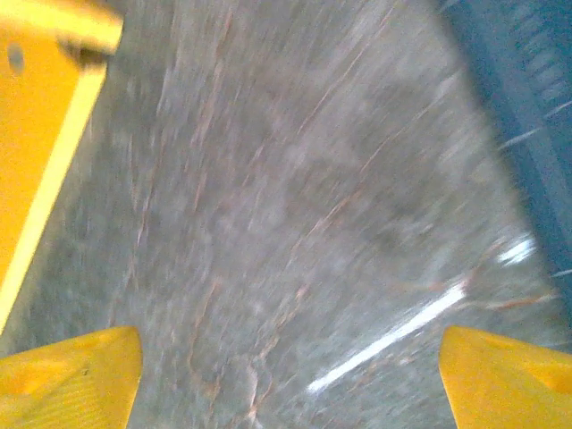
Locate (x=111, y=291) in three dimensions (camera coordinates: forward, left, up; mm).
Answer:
(198, 102, -46)

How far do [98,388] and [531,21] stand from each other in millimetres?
150

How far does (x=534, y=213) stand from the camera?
0.387 feet

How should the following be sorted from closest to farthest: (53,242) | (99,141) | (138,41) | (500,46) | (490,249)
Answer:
(500,46) → (490,249) → (138,41) → (99,141) → (53,242)

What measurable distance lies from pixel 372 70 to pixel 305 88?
1.04 inches

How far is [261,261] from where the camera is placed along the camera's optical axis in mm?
163

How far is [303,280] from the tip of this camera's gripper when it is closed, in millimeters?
66

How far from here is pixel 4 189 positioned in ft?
0.611

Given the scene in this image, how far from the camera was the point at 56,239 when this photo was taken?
201 millimetres

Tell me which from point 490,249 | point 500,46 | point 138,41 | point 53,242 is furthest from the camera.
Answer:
point 53,242

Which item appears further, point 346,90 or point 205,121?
point 205,121

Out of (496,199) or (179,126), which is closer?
(496,199)

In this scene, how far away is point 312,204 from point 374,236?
1.15 inches

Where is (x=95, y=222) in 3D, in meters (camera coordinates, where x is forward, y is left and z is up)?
(0.188, 0.106, -0.006)

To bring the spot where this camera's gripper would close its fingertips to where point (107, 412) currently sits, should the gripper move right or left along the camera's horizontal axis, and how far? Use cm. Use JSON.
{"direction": "left", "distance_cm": 4.1}

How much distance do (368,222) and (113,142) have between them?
5.05 inches

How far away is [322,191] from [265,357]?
0.300 feet

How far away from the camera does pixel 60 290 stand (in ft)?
0.692

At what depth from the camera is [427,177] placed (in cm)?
13.2

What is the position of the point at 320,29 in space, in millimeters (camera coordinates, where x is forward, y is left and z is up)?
(130, -12, 68)

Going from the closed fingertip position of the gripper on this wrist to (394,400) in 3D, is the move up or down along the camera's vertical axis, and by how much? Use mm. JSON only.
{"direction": "down", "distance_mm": 52}

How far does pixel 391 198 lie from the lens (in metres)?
0.138

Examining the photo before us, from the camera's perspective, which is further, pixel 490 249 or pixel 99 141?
pixel 99 141

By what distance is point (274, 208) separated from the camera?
0.154 m

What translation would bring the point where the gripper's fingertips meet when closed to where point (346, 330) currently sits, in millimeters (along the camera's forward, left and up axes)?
(65, -25, -19)

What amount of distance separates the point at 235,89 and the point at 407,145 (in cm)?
7.4

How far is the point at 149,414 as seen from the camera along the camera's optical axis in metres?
0.215
